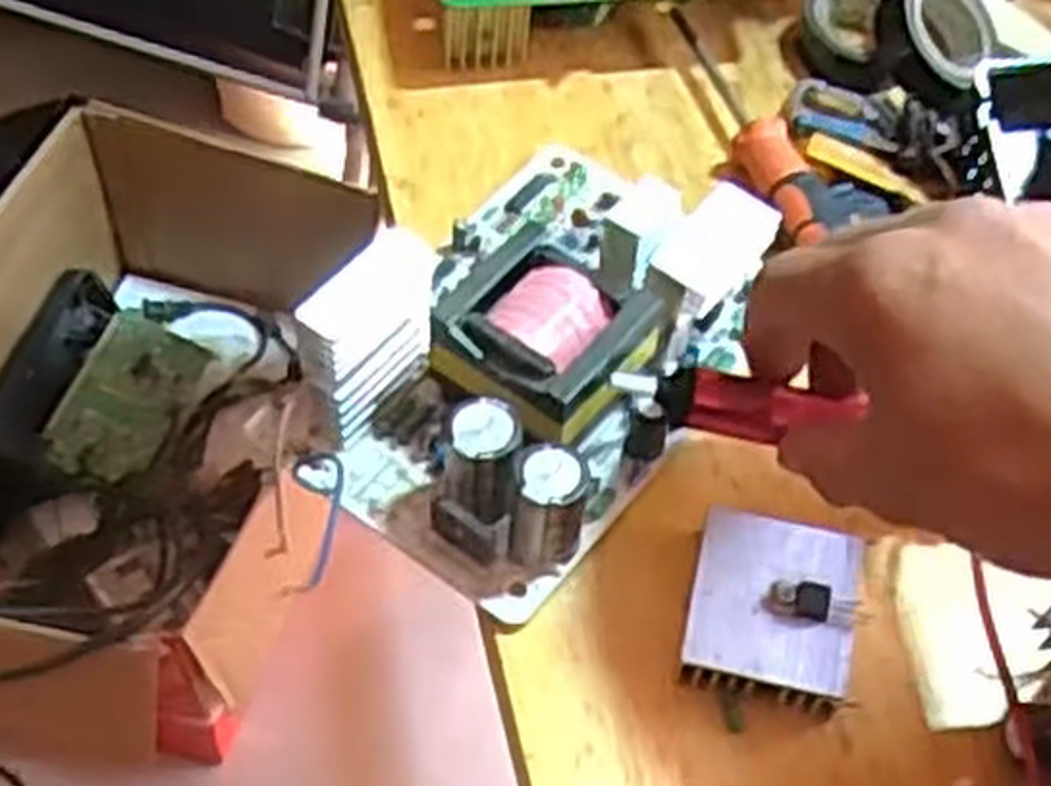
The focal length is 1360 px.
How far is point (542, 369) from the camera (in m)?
0.40
